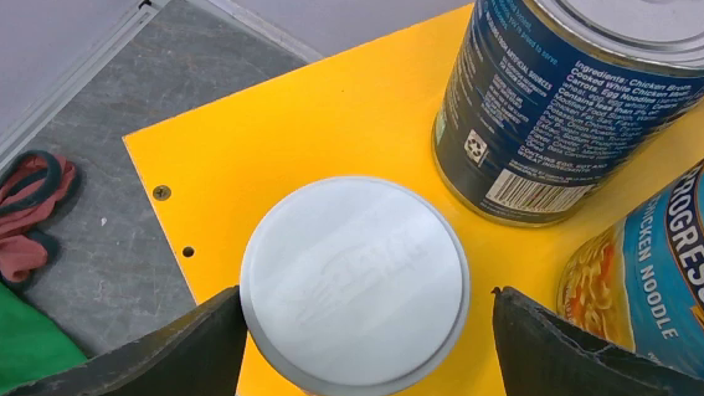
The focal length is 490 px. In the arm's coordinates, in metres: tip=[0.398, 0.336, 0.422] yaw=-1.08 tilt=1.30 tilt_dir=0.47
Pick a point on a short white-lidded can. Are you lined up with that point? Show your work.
Short white-lidded can: pixel (354, 279)
Going straight down, the gripper lands at: (369, 301)
Offset right in the image ≈ -0.005 m
Offset up in the image ≈ 0.001 m
Image right, in the arm's axes = (cos(yaw), sin(yaw)) = (cos(-1.08), sin(-1.08)) = (0.471, -0.882)
Image up, in the arm's axes = (-sin(yaw), cos(yaw)) = (0.882, 0.471)
Move = offset right × image right + offset up × image up = -0.005 × (0.471, -0.882) + 0.001 × (0.882, 0.471) = (-0.001, 0.005) m
New position = tip + move = (0.398, 0.336) + (-0.001, 0.005) = (0.397, 0.341) m
Length of the move = √((-0.001)² + 0.005²) = 0.005 m
Lined up (within 0.02 m)? 0.005 < 0.02, so yes
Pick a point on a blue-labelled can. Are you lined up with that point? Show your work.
Blue-labelled can: pixel (594, 44)
Going straight down, the gripper lands at: (369, 301)
Offset right in the image ≈ 0.054 m
Offset up in the image ≈ 0.055 m
Image right, in the arm's axes = (cos(yaw), sin(yaw)) = (cos(-1.08), sin(-1.08)) = (0.471, -0.882)
Image up, in the arm's axes = (-sin(yaw), cos(yaw)) = (0.882, 0.471)
Move = offset right × image right + offset up × image up = 0.054 × (0.471, -0.882) + 0.055 × (0.882, 0.471) = (0.074, -0.022) m
New position = tip + move = (0.398, 0.336) + (0.074, -0.022) = (0.472, 0.314) m
Length of the move = √(0.074² + (-0.022)²) = 0.077 m
Lined up (within 0.02 m)? 0.077 ≥ 0.02, so no
